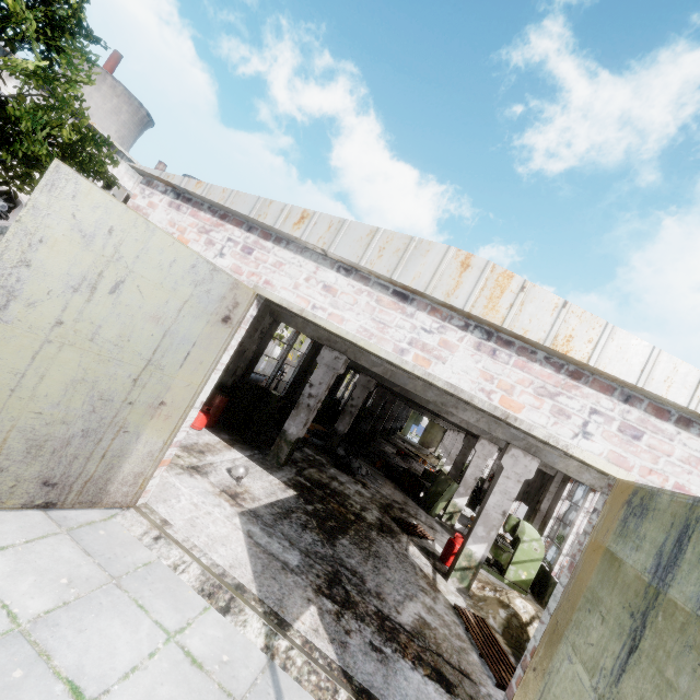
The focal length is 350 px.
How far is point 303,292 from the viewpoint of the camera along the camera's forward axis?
18.1 feet

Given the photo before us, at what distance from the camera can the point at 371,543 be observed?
8.90 metres

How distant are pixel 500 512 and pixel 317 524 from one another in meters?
4.74

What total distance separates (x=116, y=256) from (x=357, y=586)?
6773 millimetres

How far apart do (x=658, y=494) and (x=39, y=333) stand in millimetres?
6424

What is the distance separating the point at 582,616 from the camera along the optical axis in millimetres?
3395

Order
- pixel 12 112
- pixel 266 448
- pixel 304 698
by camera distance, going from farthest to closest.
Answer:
pixel 266 448
pixel 12 112
pixel 304 698

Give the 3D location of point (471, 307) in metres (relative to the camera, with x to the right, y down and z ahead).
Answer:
(1.62, -0.56, 4.65)

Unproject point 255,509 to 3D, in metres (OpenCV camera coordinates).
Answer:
(-2.01, 3.37, 7.42)

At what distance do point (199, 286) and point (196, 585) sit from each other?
13.5 feet

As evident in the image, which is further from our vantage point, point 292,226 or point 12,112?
point 12,112

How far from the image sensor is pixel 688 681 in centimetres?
204

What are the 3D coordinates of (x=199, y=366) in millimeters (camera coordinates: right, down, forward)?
(-2318, 261, 5395)

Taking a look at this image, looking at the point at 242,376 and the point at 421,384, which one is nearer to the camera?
the point at 421,384

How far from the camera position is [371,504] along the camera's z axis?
39.0 feet

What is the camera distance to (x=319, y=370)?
11.0 m

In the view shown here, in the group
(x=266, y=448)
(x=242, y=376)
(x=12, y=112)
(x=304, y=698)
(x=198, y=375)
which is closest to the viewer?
(x=304, y=698)

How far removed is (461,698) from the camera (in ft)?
17.2

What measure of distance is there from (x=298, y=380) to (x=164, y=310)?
12.8 m

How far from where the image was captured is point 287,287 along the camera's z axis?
5.62 m

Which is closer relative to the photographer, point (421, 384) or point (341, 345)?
point (421, 384)

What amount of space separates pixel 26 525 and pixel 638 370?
7556 mm

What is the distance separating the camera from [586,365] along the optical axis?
427 cm
